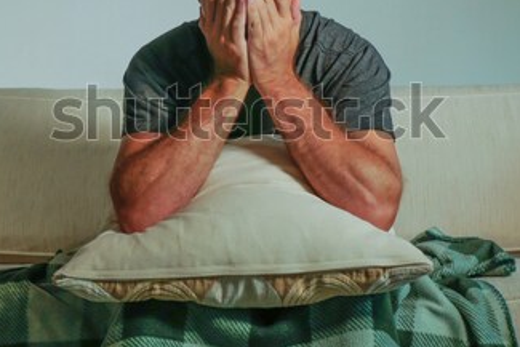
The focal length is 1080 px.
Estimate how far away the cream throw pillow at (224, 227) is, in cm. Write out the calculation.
Endpoints: (58, 270), (431, 268)
Real size ≈ 38.8 cm
Size in the image = sqrt((431 - 58)^2 + (270 - 268)^2) = 373 px
Depth = focal length * real size / size in the image = 1080 * 38.8 / 373 = 112.3 cm
